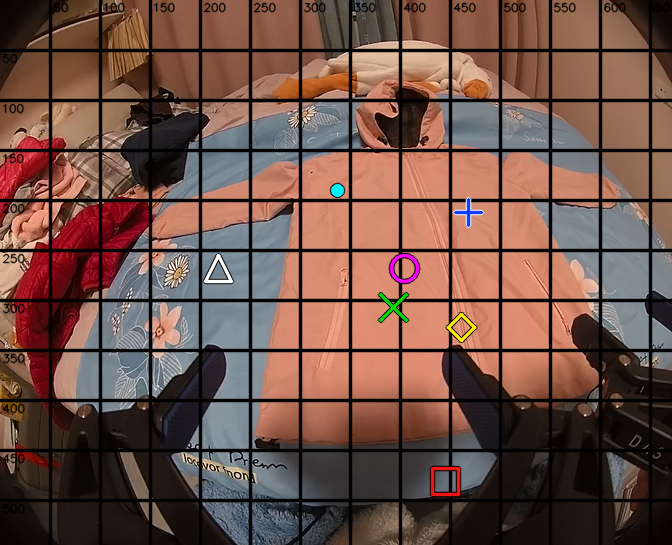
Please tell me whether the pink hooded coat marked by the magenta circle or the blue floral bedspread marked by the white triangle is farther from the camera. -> The blue floral bedspread.
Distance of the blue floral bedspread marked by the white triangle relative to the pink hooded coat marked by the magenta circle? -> About 26.7 cm.
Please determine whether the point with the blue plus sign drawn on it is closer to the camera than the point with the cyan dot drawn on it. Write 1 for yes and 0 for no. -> 1
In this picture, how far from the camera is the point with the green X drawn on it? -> About 28.1 cm.
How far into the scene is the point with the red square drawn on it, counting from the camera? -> About 16.2 cm.
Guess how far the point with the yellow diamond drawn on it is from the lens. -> About 25.3 cm.
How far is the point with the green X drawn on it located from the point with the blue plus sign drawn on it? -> About 21.2 cm.
